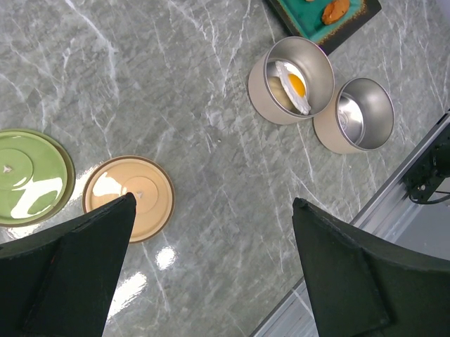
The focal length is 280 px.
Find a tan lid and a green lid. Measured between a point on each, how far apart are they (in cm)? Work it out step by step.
Tan lid: pixel (151, 203), depth ≈ 35.8 cm
Green lid: pixel (31, 175), depth ≈ 31.6 cm
Offset across the image ≈ 13.4 cm
Depth offset = 35.8 - 31.6 = 4.2 cm
Straight-line distance = sqrt(offset across the image^2 + depth offset^2) = sqrt(13.4^2 + 4.2^2) = 14.0 cm
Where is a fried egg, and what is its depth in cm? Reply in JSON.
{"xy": [294, 86], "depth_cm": 39.2}
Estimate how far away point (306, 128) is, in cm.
45.7
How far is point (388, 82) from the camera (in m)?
0.526
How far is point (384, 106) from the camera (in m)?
0.444
